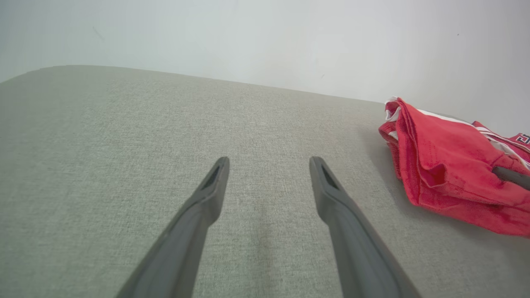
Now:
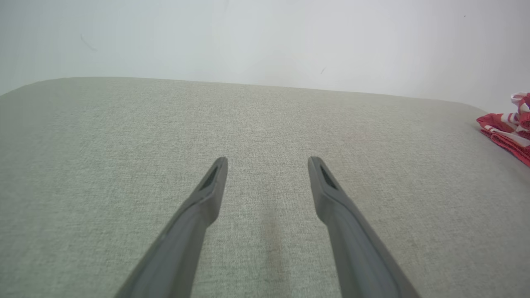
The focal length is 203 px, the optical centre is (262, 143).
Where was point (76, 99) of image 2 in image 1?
[92, 85]
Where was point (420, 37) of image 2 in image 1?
[416, 51]
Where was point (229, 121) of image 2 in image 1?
[235, 114]
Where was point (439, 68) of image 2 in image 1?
[433, 82]
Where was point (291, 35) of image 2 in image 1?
[295, 41]
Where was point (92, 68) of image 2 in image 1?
[101, 58]
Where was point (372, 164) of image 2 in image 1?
[362, 160]
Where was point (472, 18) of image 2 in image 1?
[465, 36]
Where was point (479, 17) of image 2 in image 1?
[472, 36]
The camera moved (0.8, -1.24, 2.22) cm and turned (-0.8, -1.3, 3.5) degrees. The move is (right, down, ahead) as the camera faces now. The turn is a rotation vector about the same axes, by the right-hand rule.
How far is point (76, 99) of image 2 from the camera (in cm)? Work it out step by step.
Same point in image 1: (92, 85)
Lens distortion: too large to triangulate
Estimated depth ≈ 25.5 cm
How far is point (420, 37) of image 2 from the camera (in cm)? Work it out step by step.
Same point in image 1: (416, 51)
Lens distortion: too large to triangulate
Estimated depth ≈ 54.4 cm
